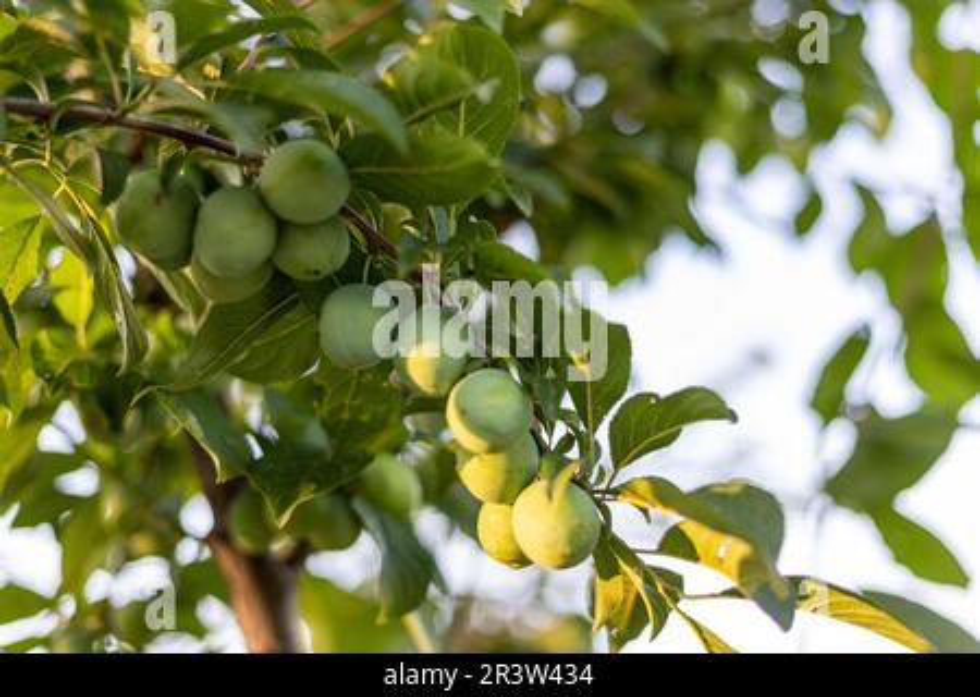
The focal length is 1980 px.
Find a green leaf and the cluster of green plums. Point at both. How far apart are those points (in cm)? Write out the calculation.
Green leaf: at (92, 258), depth ≈ 71.7 cm
Cluster of green plums: at (347, 340), depth ≈ 65.3 cm
Difference in the image plane ≈ 10.2 cm
Depth difference = 71.7 - 65.3 = 6.4 cm
Distance = sqrt(difference in the image plane^2 + depth difference^2) = sqrt(10.2^2 + 6.4^2) = 12.0 cm
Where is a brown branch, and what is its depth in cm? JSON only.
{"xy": [249, 573], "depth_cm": 104.5}
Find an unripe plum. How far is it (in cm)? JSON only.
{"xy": [157, 218], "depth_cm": 64.4}
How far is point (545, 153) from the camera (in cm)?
123.5
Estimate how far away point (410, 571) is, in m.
0.957
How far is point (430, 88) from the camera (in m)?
0.649
